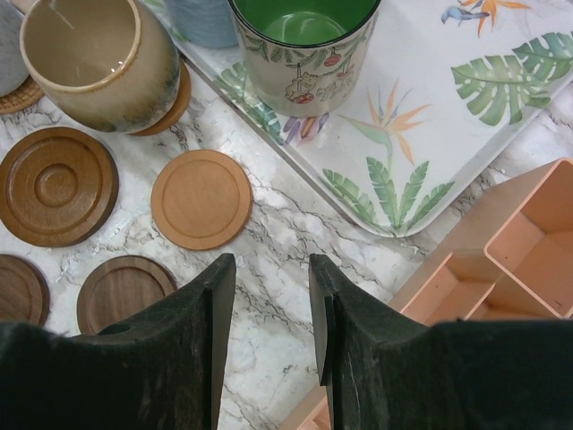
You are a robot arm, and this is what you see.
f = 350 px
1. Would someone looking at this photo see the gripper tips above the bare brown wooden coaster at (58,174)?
No.
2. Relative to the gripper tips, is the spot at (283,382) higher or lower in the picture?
Lower.
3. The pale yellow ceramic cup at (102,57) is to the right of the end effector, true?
No.
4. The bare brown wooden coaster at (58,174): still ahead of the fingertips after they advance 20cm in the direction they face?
No.
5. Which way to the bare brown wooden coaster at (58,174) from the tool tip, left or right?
Left.
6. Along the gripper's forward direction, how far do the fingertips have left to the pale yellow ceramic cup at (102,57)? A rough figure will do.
21cm.
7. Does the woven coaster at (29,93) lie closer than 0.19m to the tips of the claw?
No.
